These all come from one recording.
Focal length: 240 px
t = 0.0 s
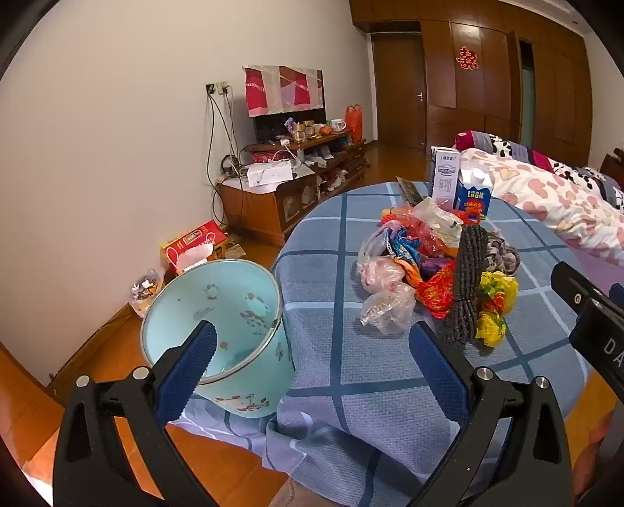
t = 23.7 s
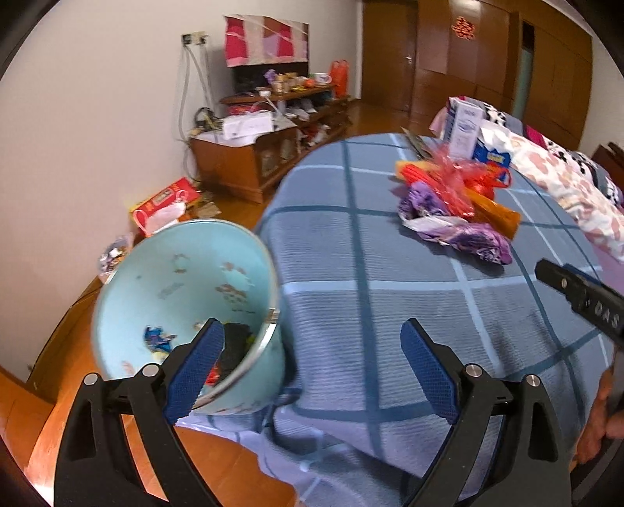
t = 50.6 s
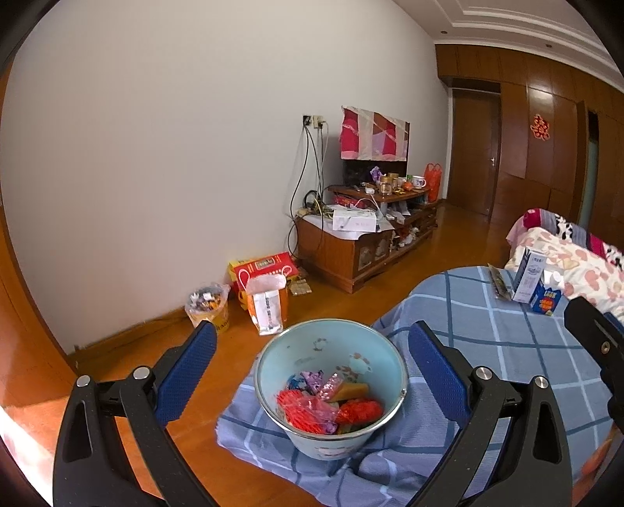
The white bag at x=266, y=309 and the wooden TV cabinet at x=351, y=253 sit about 0.56 metres from each other.
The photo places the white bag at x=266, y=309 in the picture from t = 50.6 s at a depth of 1.09 metres.
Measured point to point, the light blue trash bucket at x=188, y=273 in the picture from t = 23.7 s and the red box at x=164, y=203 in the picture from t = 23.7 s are 0.87 metres apart.
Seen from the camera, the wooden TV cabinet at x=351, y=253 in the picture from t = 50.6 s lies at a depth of 1.34 metres.
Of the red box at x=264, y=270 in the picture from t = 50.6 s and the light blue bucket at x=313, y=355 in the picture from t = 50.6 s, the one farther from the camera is the red box.
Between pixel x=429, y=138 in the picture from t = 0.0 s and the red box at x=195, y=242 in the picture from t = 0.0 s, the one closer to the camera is the red box at x=195, y=242 in the picture from t = 0.0 s.
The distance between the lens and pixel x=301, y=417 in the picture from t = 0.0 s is 0.27 metres.
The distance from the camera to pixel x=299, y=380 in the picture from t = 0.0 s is 0.22 metres.
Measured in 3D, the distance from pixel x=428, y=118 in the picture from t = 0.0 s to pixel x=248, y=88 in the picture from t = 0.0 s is 2.69 metres.
